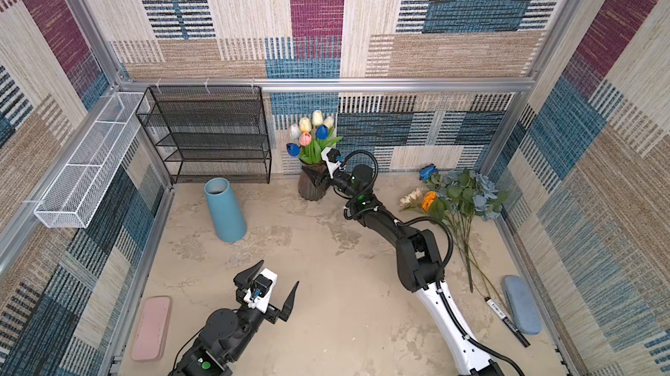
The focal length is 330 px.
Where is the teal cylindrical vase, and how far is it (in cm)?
(226, 214), 96.6 cm
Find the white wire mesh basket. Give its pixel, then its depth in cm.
(117, 125), 89.5 cm
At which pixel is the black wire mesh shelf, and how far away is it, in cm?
(200, 134), 113.0 cm
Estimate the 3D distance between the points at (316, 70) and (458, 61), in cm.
41.3
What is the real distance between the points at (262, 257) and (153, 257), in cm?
34.1
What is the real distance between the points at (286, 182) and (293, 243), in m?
0.271
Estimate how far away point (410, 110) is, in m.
1.087
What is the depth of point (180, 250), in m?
1.033
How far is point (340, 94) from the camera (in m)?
1.035
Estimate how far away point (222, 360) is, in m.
0.603
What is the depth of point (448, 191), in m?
1.044
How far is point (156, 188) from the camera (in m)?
1.205
